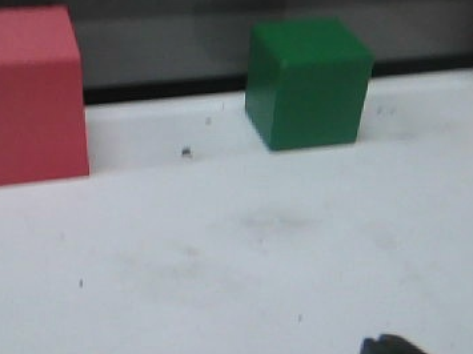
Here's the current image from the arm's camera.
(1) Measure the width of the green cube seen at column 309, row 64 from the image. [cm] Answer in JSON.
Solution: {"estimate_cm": 6.5}
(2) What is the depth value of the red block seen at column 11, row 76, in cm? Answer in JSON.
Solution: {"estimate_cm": 28.3}
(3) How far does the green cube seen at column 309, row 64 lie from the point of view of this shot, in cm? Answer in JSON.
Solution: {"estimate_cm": 31.8}
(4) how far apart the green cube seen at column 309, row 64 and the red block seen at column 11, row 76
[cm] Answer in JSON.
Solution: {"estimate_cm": 14.1}
